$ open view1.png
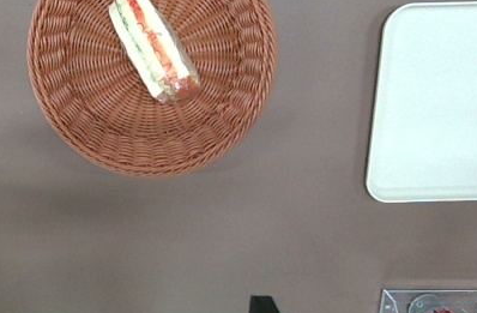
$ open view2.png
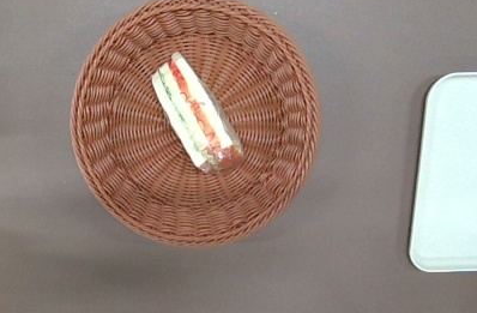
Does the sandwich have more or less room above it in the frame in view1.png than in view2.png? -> less
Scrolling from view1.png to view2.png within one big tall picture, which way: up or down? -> up
